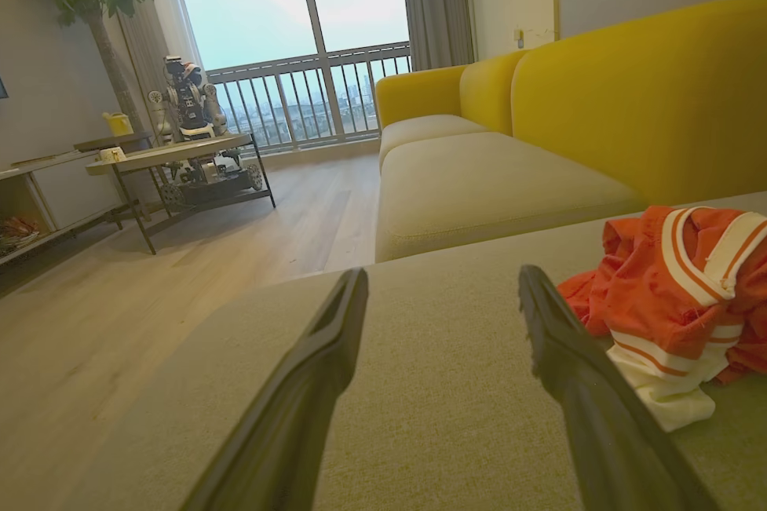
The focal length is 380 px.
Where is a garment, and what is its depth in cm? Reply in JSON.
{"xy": [717, 305], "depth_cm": 23.0}
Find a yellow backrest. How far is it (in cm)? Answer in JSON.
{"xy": [676, 97], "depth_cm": 70.2}
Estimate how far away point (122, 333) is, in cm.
119.9
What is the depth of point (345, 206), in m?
2.184
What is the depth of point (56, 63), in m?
2.395
